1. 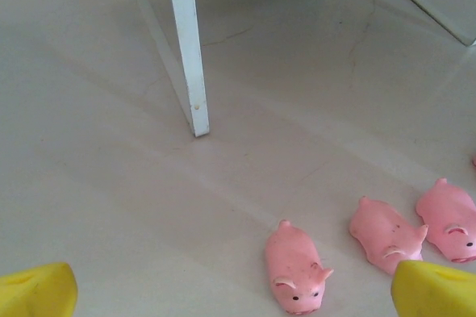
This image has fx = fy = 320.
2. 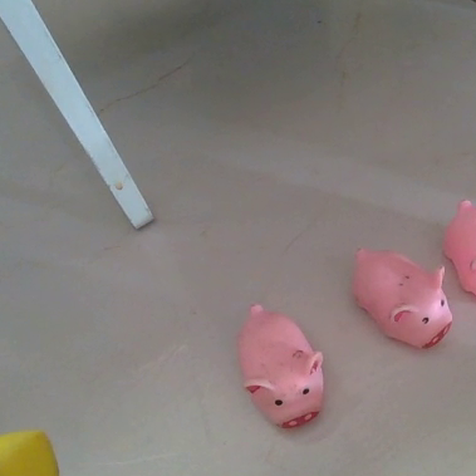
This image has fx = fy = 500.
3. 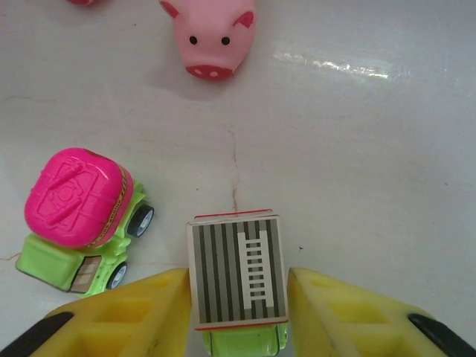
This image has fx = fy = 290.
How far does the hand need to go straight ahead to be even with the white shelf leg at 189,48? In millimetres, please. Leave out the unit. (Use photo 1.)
117

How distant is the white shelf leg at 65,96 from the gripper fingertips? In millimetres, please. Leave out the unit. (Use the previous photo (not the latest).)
171

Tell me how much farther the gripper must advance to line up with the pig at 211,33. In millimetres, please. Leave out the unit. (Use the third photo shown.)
41

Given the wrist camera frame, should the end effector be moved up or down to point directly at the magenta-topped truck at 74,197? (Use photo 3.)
up

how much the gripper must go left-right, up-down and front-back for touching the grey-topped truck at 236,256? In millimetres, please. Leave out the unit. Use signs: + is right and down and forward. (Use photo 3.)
(-1, -17, -7)

